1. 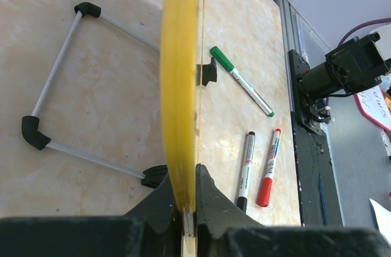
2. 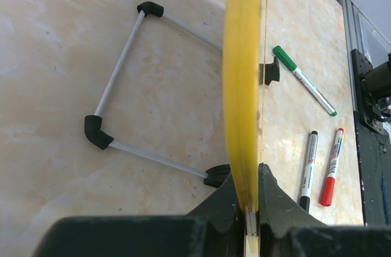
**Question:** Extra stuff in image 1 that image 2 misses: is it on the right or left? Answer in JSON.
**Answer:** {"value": "right"}

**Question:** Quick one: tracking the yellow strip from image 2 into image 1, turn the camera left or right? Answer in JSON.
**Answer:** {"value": "left"}

